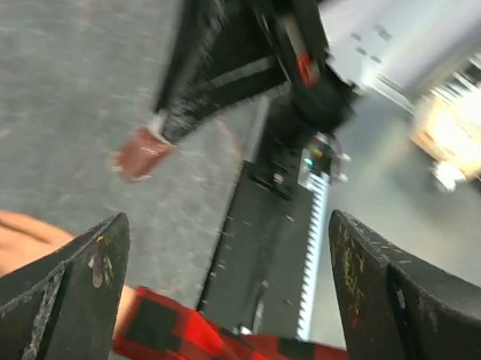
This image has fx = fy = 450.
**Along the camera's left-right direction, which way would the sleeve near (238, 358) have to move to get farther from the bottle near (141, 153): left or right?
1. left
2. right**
2.

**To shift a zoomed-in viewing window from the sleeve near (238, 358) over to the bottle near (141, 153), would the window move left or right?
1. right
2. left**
2.

